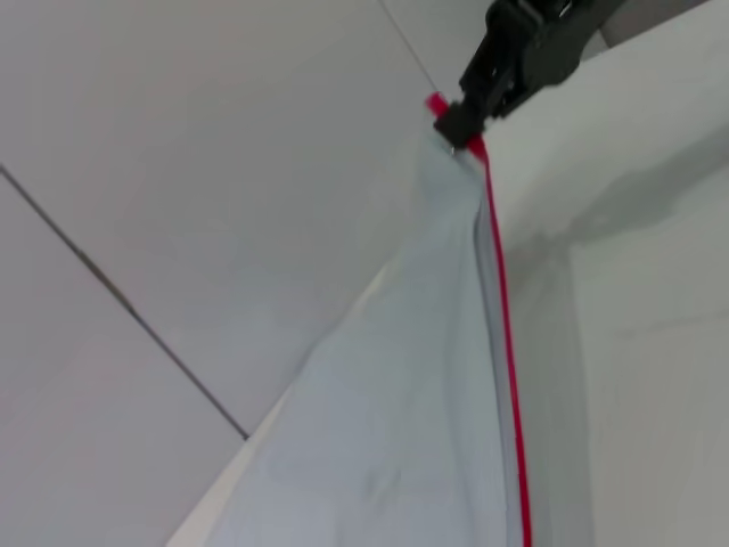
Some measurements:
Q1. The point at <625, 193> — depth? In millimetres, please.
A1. Somewhere near 393 mm.

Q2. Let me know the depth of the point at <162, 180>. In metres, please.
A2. It's roughly 0.445 m from the lens.

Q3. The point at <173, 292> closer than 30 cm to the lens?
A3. no

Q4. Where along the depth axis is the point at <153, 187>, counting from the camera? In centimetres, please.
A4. I'd estimate 44.0 cm.

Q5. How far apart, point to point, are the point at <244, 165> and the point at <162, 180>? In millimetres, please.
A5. Around 63 mm, point to point.

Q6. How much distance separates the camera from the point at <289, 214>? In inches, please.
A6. Somewhere near 19.9 in.

